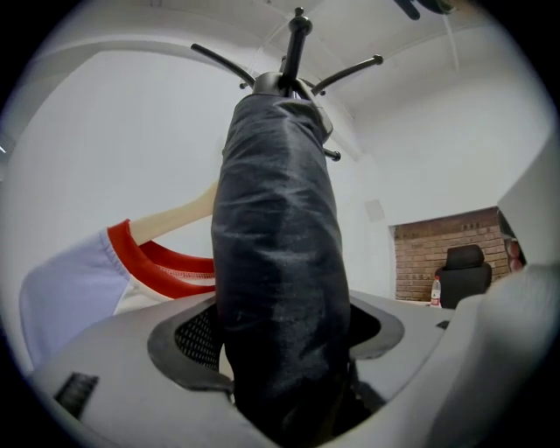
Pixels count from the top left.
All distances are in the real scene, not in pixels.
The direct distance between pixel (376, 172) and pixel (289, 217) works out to 162 cm.
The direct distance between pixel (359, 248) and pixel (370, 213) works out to 49 cm.
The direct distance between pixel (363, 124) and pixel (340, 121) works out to 59 cm.
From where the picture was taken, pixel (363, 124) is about 139 cm away.
